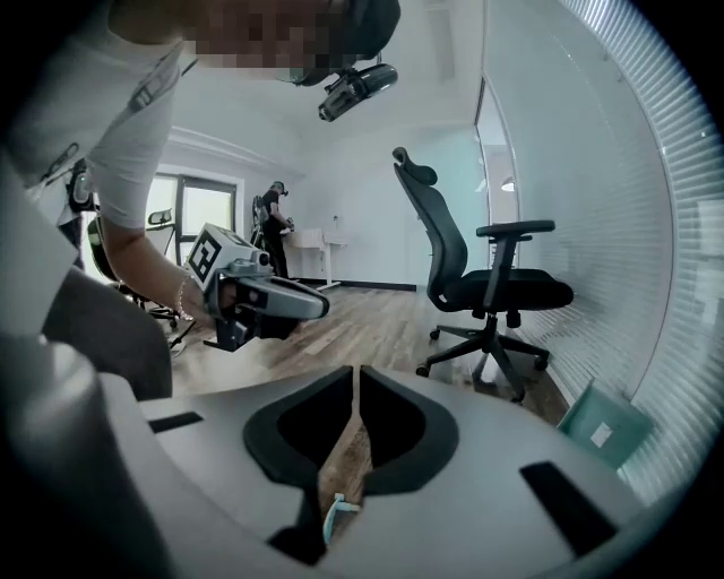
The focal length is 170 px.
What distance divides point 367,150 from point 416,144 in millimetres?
761

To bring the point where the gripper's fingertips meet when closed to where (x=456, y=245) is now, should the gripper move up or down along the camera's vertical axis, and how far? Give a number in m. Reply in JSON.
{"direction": "up", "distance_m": 0.253}

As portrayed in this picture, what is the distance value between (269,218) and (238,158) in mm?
1079

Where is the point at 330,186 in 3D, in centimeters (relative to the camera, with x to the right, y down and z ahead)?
(-53.8, -164.8, 258.7)

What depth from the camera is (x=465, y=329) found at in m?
0.841

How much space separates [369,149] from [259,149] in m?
1.800

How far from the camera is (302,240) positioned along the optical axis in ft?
7.495

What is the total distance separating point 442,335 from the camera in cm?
106.6

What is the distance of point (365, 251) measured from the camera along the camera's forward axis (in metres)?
2.569

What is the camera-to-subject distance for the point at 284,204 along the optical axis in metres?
2.816

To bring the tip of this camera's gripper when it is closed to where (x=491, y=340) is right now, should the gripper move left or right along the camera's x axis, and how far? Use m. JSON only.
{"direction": "right", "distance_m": 0.594}

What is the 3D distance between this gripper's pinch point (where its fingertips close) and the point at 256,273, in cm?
18.2

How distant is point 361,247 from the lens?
2582 millimetres

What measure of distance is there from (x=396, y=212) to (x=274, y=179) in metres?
2.249

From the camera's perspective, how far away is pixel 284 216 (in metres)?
2.860

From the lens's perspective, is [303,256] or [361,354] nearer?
[361,354]

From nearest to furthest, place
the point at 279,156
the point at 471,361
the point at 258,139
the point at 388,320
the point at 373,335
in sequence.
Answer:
the point at 471,361
the point at 373,335
the point at 388,320
the point at 258,139
the point at 279,156

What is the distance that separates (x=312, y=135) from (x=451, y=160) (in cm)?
258.7

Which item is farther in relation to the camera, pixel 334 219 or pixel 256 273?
pixel 334 219

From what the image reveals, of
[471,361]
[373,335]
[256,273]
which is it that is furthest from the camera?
[373,335]

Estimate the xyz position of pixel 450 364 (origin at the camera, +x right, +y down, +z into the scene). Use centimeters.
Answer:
(44.1, 40.3, 75.9)

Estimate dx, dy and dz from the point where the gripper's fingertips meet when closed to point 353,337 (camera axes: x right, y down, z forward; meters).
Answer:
(-0.058, 0.301, 1.009)

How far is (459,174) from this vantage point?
1808mm

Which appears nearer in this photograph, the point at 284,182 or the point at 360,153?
the point at 360,153

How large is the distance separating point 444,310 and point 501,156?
99.07 inches

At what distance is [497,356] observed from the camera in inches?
23.05

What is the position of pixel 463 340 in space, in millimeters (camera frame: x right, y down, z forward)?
(633, 356, 963)
